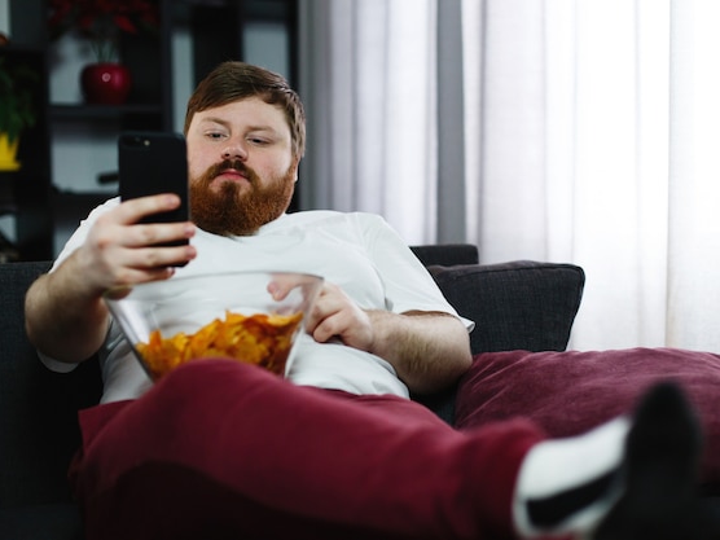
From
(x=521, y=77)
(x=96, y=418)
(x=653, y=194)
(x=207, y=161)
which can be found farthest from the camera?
(x=521, y=77)

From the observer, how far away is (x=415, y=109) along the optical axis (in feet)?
9.60

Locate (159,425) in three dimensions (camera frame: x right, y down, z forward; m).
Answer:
(-0.20, 0.15, 0.99)

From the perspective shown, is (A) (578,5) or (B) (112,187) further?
(B) (112,187)

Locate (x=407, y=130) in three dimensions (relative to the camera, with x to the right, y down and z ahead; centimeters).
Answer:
(14, -41, 295)

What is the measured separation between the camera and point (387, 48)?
303cm

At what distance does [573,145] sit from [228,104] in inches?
33.3

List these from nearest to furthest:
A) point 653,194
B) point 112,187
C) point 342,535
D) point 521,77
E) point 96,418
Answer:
point 342,535 → point 96,418 → point 653,194 → point 521,77 → point 112,187

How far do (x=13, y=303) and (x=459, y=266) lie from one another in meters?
0.80

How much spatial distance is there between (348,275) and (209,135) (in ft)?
1.09

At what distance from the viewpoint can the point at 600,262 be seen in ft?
6.87

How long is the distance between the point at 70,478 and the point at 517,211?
138cm

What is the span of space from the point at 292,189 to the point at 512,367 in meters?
0.54

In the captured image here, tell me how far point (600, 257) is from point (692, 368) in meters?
0.74

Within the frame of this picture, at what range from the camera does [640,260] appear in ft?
6.61

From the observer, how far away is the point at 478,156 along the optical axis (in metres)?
2.53

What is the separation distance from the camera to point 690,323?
1.80 m

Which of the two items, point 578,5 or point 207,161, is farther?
point 578,5

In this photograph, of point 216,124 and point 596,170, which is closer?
point 216,124

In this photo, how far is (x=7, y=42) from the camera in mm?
3418

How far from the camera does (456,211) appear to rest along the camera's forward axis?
8.72 ft

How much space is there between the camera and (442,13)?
8.91 ft

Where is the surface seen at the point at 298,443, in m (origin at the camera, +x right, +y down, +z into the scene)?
(-0.05, 0.15, 0.87)
